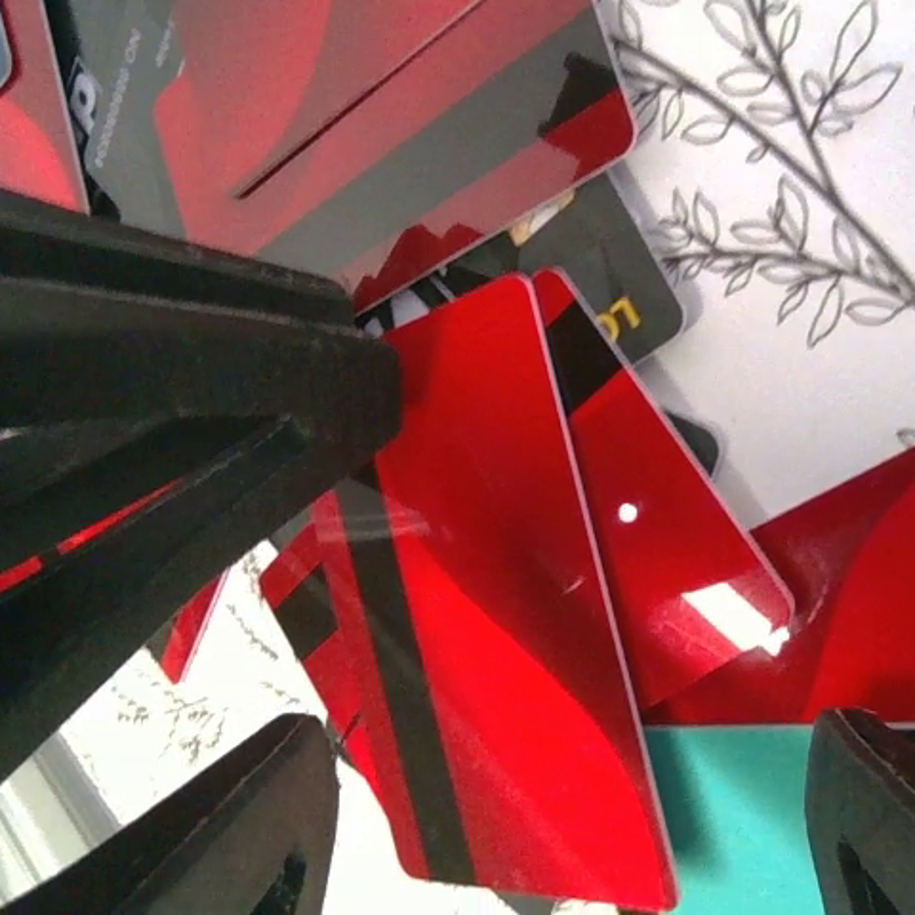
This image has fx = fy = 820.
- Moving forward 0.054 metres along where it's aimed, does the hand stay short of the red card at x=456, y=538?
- no
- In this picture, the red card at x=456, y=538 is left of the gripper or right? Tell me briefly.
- Easy: left.
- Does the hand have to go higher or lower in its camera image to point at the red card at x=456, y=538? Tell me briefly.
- Up, in its own frame.
